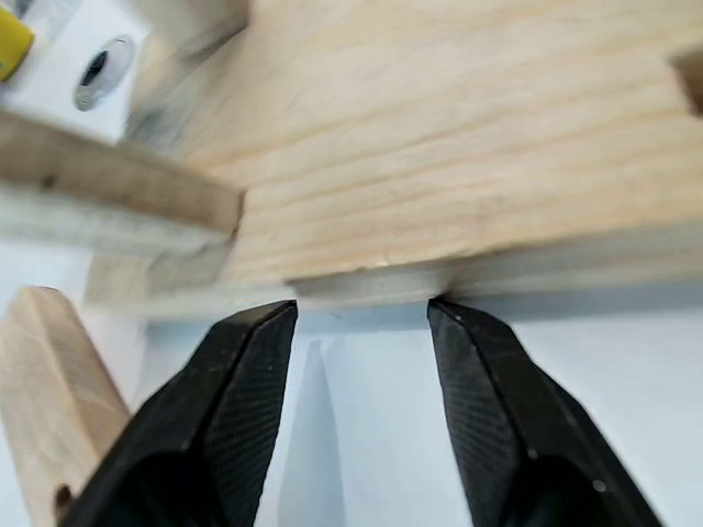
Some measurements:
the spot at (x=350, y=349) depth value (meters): 0.113
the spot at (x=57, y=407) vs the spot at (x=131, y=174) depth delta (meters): 0.049
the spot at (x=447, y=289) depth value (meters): 0.091
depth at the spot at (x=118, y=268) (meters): 0.140
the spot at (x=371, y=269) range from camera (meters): 0.082
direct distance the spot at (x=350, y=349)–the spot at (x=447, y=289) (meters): 0.041
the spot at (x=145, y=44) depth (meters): 0.174
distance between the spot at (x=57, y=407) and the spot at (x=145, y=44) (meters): 0.182
